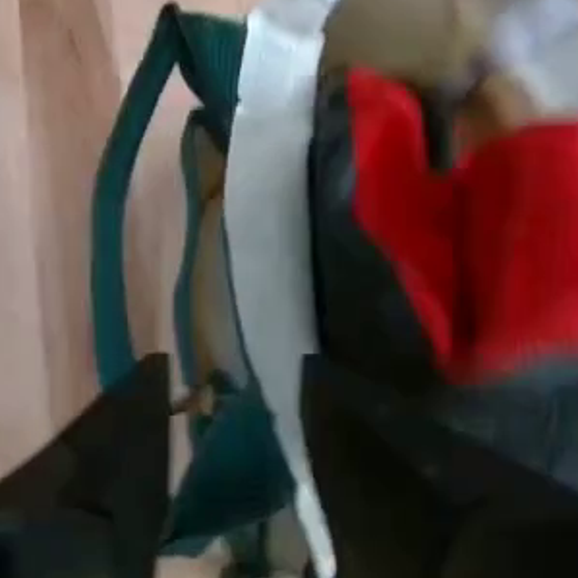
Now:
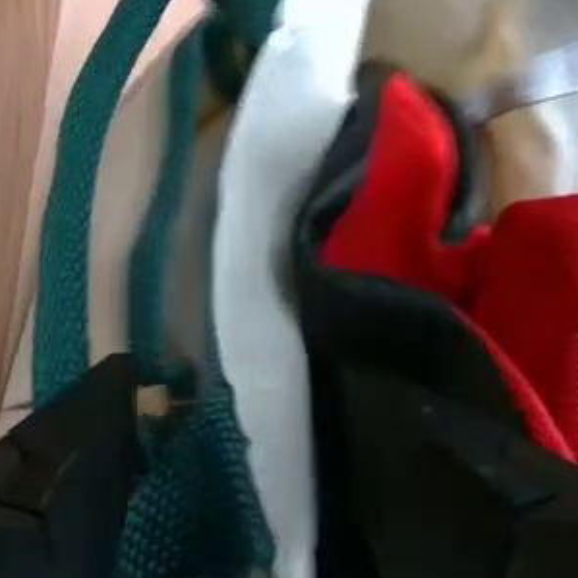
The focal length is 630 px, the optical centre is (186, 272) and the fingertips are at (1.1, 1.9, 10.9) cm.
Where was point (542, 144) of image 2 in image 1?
[519, 90]
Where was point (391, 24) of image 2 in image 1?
[370, 31]
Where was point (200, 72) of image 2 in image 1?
[204, 150]
